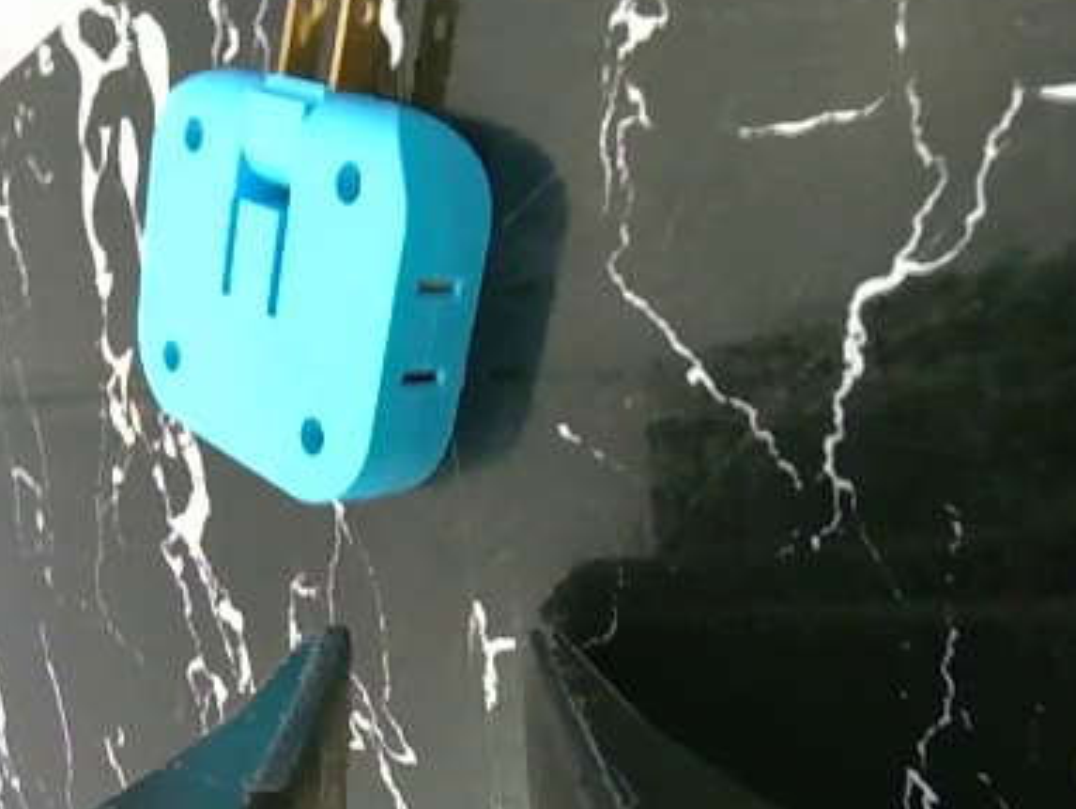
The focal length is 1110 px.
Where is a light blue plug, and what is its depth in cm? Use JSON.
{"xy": [319, 218], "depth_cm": 14.8}
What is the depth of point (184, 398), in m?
0.18
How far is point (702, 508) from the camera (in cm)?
13.2
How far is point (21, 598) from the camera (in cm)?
28.5
